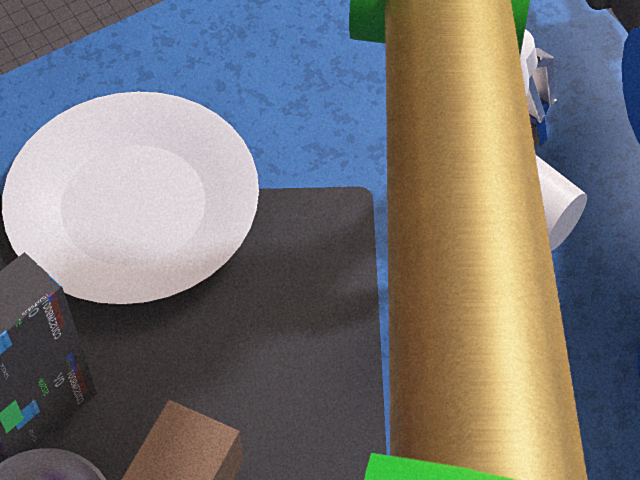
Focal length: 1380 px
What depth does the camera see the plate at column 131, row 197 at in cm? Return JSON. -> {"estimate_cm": 116.4}
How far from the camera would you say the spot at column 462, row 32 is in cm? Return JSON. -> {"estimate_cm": 64.6}
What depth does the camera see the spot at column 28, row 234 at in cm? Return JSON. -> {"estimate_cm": 113.2}
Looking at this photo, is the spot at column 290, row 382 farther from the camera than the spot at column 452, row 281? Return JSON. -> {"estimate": true}
